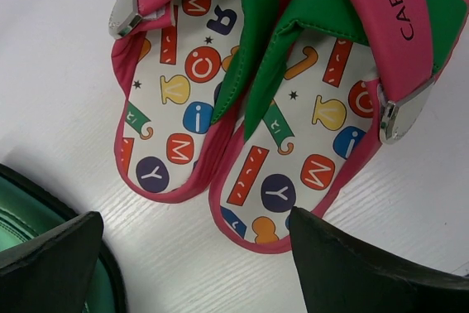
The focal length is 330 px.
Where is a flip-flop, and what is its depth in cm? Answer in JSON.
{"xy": [299, 147], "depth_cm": 21.8}
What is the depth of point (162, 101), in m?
0.233
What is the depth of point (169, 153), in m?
0.235
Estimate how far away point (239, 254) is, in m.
0.271
